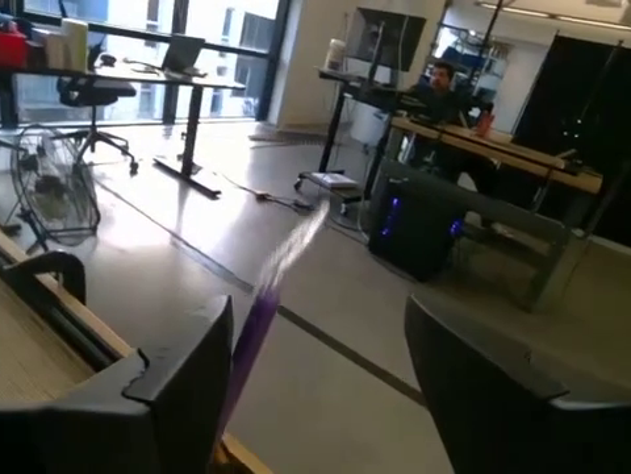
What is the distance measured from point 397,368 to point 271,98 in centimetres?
390.1

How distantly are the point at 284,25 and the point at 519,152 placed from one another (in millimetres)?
3093

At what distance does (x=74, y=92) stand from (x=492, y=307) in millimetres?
3049

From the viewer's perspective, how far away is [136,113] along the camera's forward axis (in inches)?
156.21

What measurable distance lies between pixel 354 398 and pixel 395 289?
1.059 metres

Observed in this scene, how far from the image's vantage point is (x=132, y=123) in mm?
3970

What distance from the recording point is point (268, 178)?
3733mm

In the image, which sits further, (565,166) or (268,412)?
(565,166)

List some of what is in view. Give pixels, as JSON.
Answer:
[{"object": "blurred purple-blue handle", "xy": [266, 310]}]

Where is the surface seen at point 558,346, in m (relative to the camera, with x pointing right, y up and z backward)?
(1.373, -0.626, -2.523)

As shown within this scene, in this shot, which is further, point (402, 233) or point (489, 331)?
point (402, 233)

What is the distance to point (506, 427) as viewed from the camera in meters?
0.069

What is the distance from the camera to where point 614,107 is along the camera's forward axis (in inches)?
144.39

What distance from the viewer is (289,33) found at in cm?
474.4

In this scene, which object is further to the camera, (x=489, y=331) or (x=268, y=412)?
(x=268, y=412)

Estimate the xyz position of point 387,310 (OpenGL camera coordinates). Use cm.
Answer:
(39.0, -40.4, -240.1)

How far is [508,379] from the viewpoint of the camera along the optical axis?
68 millimetres

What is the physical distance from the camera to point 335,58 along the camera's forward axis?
347.5 cm
